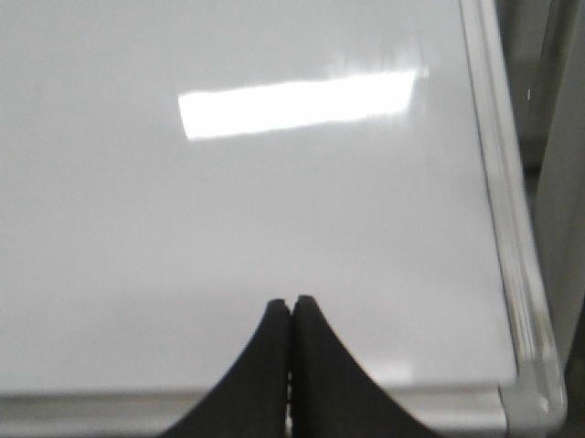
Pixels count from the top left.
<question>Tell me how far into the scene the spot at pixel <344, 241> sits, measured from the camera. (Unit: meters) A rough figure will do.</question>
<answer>approx. 0.24 m</answer>
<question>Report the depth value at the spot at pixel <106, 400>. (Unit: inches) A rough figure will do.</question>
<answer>approx. 8 in</answer>
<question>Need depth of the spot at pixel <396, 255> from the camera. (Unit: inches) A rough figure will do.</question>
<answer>approx. 9 in</answer>
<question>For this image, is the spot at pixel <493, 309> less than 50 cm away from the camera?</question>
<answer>yes</answer>
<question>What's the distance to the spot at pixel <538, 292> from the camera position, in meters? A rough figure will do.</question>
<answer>approx. 0.23 m</answer>
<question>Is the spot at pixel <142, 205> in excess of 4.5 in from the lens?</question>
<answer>yes</answer>
